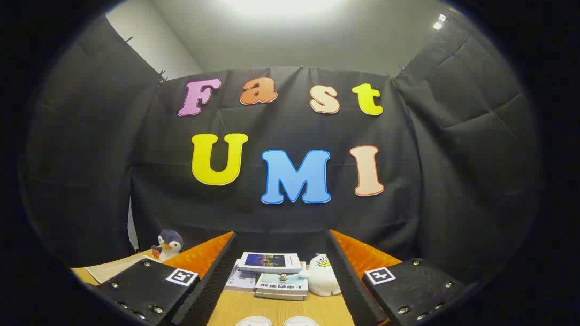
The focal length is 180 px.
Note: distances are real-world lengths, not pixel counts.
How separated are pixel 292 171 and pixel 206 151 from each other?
19.80 inches

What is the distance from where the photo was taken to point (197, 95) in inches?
39.11

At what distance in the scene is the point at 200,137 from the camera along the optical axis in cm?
92.7

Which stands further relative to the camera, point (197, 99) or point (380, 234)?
point (197, 99)

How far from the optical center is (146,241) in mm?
756

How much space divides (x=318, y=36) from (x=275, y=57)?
0.744 metres

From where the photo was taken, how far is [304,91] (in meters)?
1.047

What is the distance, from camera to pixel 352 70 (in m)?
1.140

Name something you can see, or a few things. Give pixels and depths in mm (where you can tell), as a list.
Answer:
- penguin plush (168, 244): 464 mm
- table (326, 313)
- white duck plush (323, 275): 444 mm

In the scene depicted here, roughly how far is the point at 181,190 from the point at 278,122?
0.722 meters

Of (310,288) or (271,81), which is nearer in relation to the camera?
(310,288)

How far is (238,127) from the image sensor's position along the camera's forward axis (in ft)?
3.164

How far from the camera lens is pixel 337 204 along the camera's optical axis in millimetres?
872

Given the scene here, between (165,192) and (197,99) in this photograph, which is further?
(197,99)

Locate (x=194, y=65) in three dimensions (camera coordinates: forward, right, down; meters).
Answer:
(1.999, -1.442, -1.736)

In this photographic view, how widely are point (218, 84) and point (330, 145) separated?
0.883 meters

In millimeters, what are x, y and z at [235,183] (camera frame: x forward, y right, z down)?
(890, -286, 121)

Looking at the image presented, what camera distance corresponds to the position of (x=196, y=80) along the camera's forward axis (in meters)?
1.039
